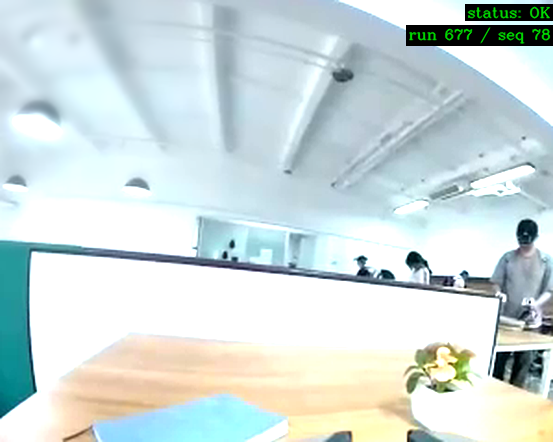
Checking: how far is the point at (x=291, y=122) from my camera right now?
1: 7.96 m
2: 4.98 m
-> 2
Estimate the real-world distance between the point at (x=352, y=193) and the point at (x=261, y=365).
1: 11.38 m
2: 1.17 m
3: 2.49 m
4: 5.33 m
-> 4
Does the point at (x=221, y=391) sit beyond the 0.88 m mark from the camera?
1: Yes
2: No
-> 2
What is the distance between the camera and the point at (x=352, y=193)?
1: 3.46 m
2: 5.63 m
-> 2
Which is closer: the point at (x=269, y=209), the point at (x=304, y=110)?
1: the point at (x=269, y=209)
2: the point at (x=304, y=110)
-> 2
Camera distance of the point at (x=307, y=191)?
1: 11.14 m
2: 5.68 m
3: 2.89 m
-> 2
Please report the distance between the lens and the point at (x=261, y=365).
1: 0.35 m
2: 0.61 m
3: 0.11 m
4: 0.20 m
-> 2
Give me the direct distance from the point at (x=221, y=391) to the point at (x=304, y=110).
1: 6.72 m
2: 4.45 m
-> 2
